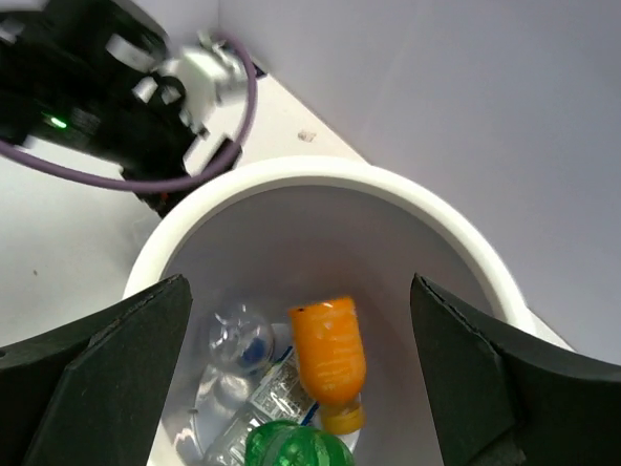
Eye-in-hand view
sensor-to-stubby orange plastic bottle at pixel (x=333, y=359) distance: 352 mm
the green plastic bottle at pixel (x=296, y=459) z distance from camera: 283 mm
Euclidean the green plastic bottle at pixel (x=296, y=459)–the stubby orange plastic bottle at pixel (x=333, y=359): 90 mm
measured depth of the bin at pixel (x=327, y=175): 304 mm
